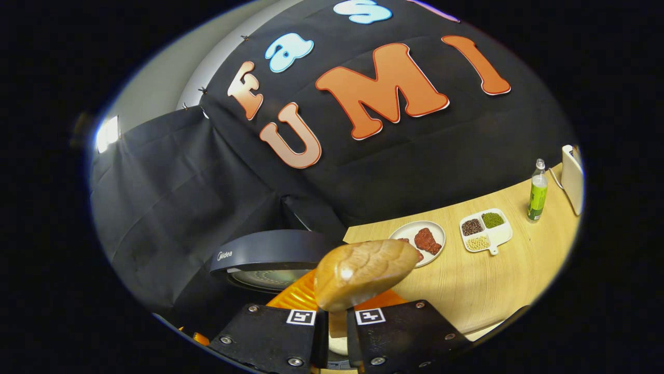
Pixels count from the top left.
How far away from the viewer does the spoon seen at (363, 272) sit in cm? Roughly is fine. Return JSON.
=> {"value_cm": 6}
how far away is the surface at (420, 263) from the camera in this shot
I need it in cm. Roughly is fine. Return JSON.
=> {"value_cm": 40}
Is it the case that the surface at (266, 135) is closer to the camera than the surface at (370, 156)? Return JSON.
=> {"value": false}
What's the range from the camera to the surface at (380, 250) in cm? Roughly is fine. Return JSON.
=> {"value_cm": 7}
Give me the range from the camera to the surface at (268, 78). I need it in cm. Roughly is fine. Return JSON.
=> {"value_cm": 52}
